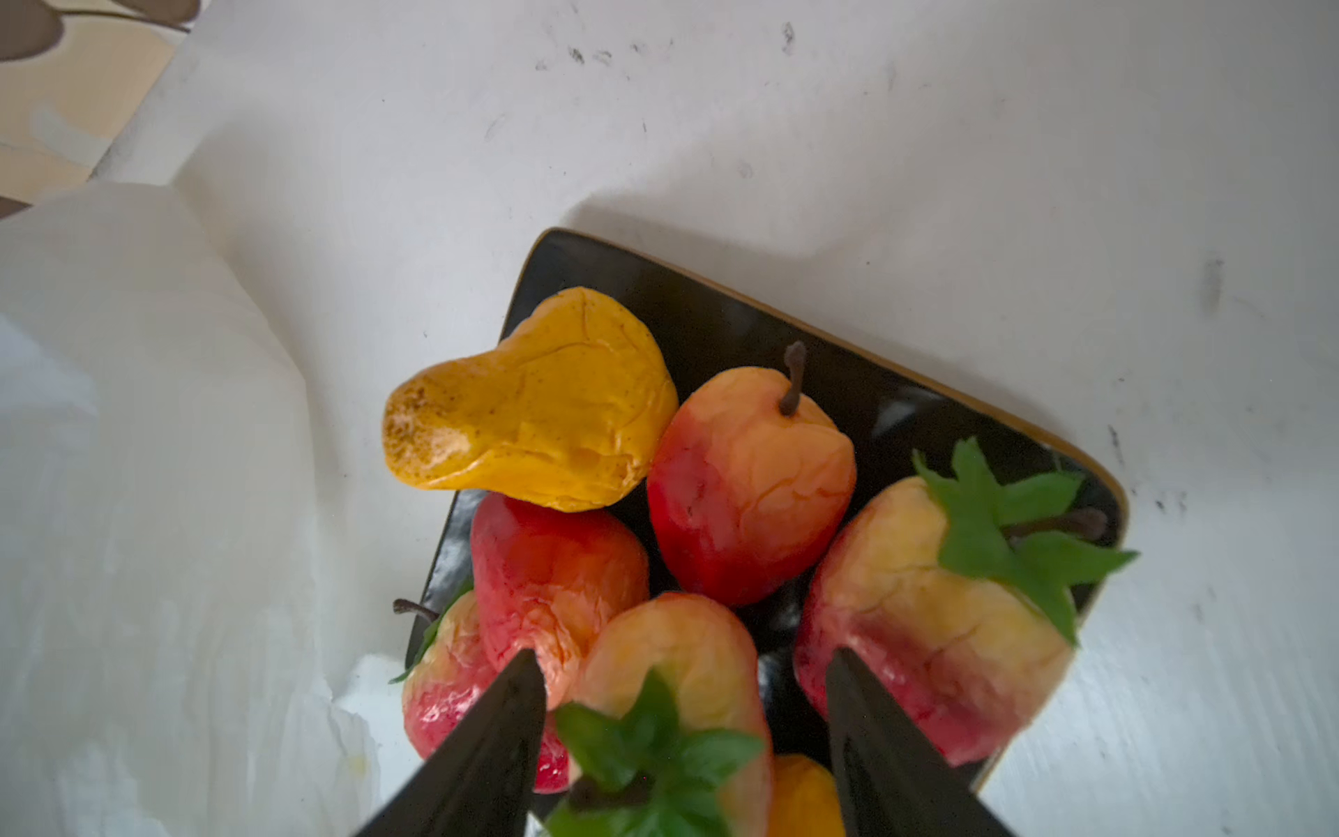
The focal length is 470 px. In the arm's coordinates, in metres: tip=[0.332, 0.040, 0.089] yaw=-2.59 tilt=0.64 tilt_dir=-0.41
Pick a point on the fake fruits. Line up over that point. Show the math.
Fake fruits: at (746, 478)
Going straight down, the gripper lands at: (687, 662)
Error right in the image ≈ 0.007 m
Error up in the image ≈ 0.034 m
Image right, in the arm's axes = (cos(yaw), sin(yaw)) = (cos(-2.59), sin(-2.59)) = (-0.852, -0.524)
Image up, in the arm's axes = (-sin(yaw), cos(yaw)) = (0.524, -0.852)
Move = error right · image right + error up · image up = 0.007 · (-0.852, -0.524) + 0.034 · (0.524, -0.852) = (0.012, -0.033) m
Target = tip + move = (0.332, 0.040) + (0.012, -0.033) = (0.344, 0.007) m
Distance to move = √(0.012² + (-0.033)²) = 0.035 m
Lined up before moving (within 0.02 m)? 0.035 ≥ 0.02, so no
